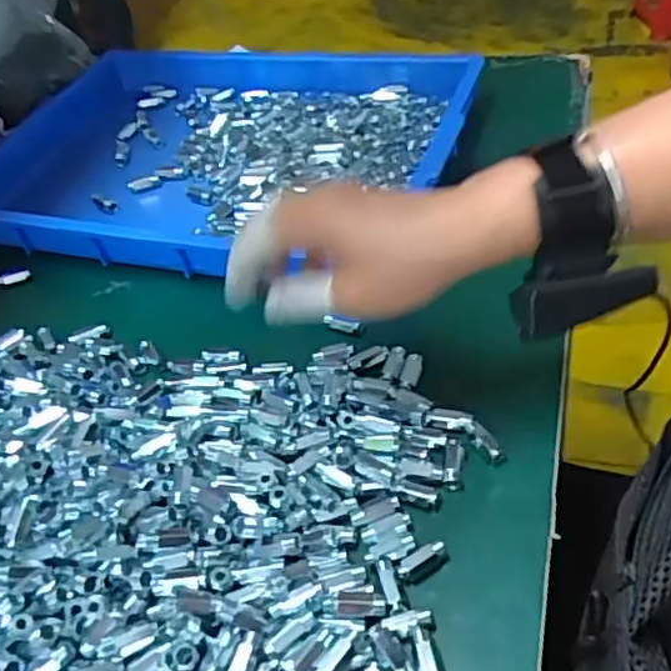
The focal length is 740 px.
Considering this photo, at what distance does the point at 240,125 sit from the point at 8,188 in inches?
8.53

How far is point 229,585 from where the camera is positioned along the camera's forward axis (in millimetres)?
373

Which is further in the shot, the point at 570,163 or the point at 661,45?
the point at 661,45

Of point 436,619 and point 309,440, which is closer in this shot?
point 436,619

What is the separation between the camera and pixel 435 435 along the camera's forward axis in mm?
432

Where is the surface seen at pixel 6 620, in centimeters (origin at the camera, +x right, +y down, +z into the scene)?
(-15.6, 13.5, 35.8)

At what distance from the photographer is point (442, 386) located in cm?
46.2

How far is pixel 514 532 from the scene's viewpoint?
389mm

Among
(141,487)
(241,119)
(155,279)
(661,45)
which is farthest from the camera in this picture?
(661,45)

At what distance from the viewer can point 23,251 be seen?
0.645m

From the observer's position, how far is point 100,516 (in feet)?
1.323

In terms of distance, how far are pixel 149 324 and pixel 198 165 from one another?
0.202 m

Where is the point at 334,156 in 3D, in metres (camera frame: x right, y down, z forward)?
(-0.001, -0.156, 0.643)

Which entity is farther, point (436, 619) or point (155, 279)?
point (155, 279)

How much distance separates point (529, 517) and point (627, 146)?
0.641 feet

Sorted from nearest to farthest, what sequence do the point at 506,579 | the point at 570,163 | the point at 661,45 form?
1. the point at 570,163
2. the point at 506,579
3. the point at 661,45

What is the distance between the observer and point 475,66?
66.2cm

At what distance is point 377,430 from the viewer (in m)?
0.433

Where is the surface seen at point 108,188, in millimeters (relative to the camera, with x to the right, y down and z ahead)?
(-207, -134, 675)

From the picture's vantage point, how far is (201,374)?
49.9 cm

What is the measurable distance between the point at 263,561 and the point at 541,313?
0.624 ft

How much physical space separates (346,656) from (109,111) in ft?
2.010

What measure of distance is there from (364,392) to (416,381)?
0.034 metres
